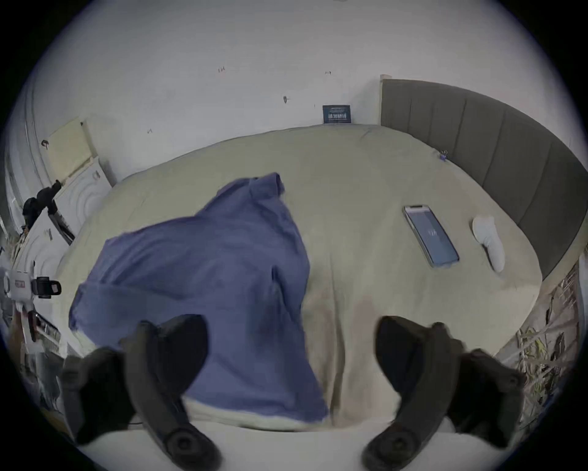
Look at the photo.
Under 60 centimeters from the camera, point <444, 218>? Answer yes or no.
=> Yes
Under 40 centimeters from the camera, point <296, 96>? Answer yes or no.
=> No
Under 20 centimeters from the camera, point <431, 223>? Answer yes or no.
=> No
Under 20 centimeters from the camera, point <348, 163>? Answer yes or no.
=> No
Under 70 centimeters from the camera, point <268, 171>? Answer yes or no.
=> Yes
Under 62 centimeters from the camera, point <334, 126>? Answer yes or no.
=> No
